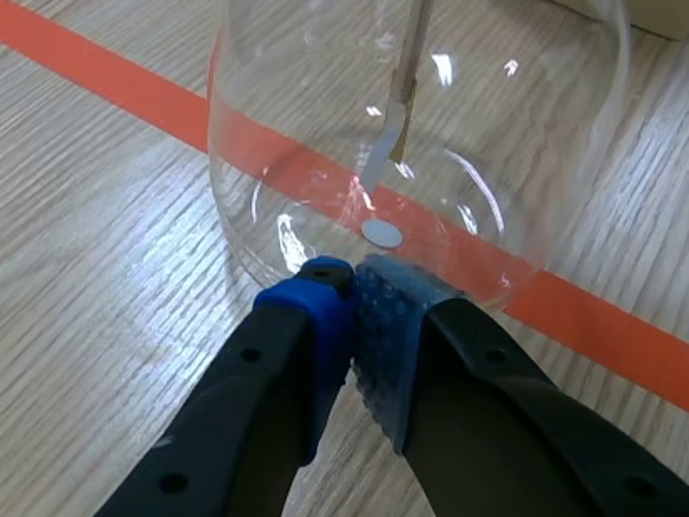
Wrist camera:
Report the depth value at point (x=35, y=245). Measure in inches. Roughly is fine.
Estimated at 7 inches.
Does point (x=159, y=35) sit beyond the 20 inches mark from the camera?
no
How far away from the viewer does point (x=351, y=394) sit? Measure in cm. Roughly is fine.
About 16 centimetres.
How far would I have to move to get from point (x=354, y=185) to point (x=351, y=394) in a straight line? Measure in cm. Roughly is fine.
Estimated: 7 centimetres.
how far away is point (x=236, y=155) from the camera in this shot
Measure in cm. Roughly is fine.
Looks like 20 centimetres.
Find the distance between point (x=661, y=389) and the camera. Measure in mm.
173 millimetres from the camera.
